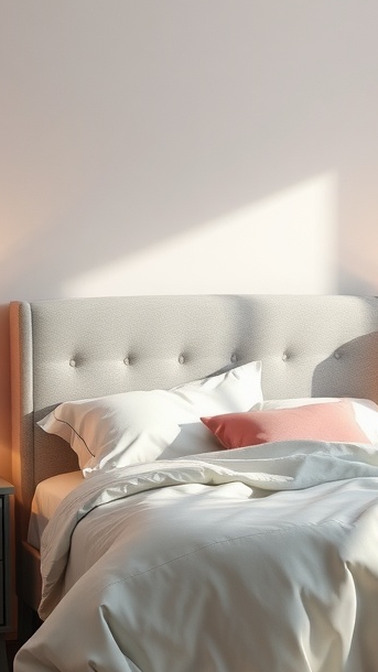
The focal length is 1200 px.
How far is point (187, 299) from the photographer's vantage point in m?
4.44

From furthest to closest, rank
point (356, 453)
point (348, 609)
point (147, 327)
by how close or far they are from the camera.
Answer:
1. point (147, 327)
2. point (356, 453)
3. point (348, 609)

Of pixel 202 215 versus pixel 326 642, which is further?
pixel 202 215

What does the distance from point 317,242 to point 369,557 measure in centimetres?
209

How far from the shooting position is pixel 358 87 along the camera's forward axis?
188 inches

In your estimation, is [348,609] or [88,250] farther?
[88,250]

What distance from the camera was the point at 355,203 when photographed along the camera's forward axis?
479 cm

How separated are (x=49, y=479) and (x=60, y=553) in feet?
2.79

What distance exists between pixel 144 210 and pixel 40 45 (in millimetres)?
709

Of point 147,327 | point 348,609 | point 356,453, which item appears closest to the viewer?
point 348,609

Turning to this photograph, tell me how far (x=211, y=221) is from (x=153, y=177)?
279mm

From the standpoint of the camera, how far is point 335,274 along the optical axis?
4.77m

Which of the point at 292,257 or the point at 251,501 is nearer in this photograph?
the point at 251,501

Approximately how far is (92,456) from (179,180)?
1.19 m

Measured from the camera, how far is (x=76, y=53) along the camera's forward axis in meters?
4.42

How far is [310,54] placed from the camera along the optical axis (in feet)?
15.5

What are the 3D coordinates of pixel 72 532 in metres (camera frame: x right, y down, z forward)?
(-0.32, 0.55, 3.32)

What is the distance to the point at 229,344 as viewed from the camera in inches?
177

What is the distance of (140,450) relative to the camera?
3903 millimetres

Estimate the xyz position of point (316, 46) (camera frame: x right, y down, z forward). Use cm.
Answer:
(50, -113, 472)

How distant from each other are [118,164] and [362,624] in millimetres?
2203

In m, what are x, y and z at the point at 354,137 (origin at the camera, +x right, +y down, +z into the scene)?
(0.66, -0.79, 4.78)

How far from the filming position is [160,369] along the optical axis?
4.41m
